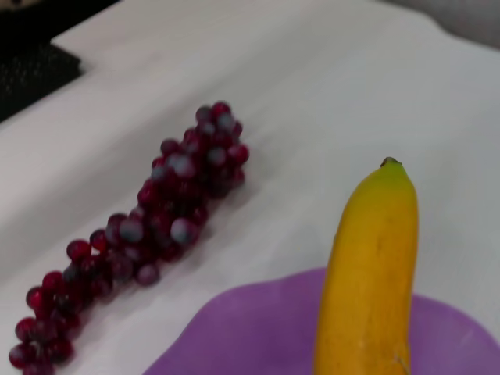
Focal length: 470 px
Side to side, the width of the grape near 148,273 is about 17 mm.
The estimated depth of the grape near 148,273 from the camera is 355 mm.
